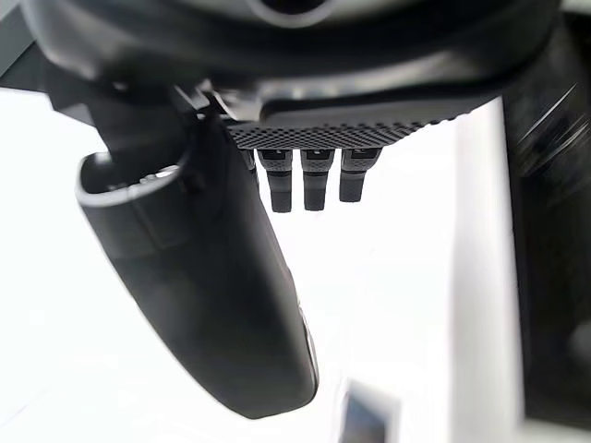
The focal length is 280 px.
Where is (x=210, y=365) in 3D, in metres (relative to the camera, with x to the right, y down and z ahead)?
(-0.021, 0.033, 0.065)

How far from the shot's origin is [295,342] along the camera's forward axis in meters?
0.073

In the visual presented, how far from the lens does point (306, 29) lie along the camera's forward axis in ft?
0.138

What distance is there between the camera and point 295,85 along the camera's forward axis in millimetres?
50

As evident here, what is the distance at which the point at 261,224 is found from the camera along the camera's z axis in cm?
6.0

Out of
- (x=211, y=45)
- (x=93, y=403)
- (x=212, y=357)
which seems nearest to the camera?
(x=211, y=45)

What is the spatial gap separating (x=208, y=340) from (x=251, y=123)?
0.049 meters

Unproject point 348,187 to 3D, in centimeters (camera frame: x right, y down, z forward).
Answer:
(2.8, -2.1, 16.1)

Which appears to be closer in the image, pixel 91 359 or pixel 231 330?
pixel 231 330

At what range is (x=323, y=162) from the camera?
13.6cm

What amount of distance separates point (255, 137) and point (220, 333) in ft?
0.166

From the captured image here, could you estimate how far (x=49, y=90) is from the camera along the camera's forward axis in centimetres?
4.7

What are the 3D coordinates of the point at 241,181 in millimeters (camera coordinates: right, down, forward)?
(-12, -9, 56)

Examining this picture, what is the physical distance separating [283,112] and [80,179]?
3.9 centimetres

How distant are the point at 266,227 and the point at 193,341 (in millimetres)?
29

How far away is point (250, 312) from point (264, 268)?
0.033 feet

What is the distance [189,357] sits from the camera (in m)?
0.063

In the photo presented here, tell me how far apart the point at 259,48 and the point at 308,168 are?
100mm

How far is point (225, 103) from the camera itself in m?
0.054

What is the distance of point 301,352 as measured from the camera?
0.252 ft

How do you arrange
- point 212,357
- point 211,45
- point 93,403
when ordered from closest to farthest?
1. point 211,45
2. point 212,357
3. point 93,403

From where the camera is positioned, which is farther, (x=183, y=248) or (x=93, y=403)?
(x=93, y=403)
